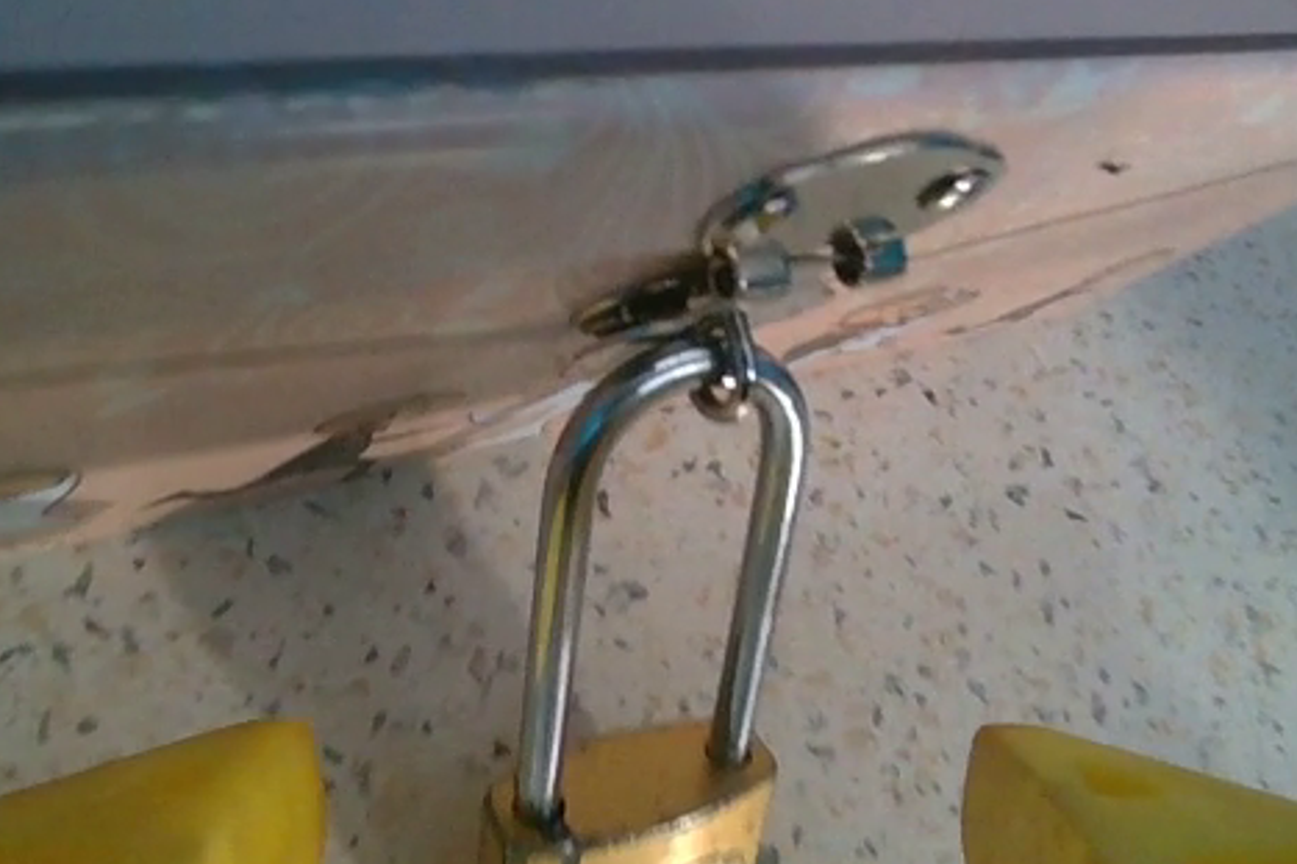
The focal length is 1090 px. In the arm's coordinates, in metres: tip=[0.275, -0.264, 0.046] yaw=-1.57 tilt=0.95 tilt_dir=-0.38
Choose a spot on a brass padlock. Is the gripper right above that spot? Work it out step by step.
Brass padlock: pixel (615, 854)
Going straight down, the gripper lands at: (586, 788)
Offset right in the image ≈ 0.003 m
Offset up in the image ≈ -0.006 m
Image right, in the arm's axes = (cos(yaw), sin(yaw)) = (cos(-1.57), sin(-1.57)) = (0.001, -1.000)
Image up, in the arm's axes = (-sin(yaw), cos(yaw)) = (1.000, 0.001)
Move = offset right × image right + offset up × image up = 0.003 × (0.001, -1.000) + (-0.006) × (1.000, 0.001) = (-0.006, -0.003) m
Goal = tip + move = (0.275, -0.264) + (-0.006, -0.003) = (0.269, -0.267) m
Length of the move = √((-0.006)² + (-0.003)²) = 0.007 m
Lined up (within 0.02 m)? 0.007 < 0.02, so yes
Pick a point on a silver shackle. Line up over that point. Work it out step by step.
Silver shackle: pixel (715, 359)
Going straight down, the gripper lands at: (586, 788)
Offset right in the image ≈ -0.005 m (as if seen from straight overhead; perspective puts the point's pixel right of the landing spot)
Offset up in the image ≈ 0.030 m
Image right, in the arm's axes = (cos(yaw), sin(yaw)) = (cos(-1.57), sin(-1.57)) = (0.001, -1.000)
Image up, in the arm's axes = (-sin(yaw), cos(yaw)) = (1.000, 0.001)
Move = offset right × image right + offset up × image up = -0.005 × (0.001, -1.000) + 0.030 × (1.000, 0.001) = (0.030, 0.005) m
Goal = tip + move = (0.275, -0.264) + (0.030, 0.005) = (0.305, -0.259) m
Length of the move = √(0.030² + 0.005²) = 0.030 m
Lined up before the move (within 0.02 m)? 0.030 ≥ 0.02, so no
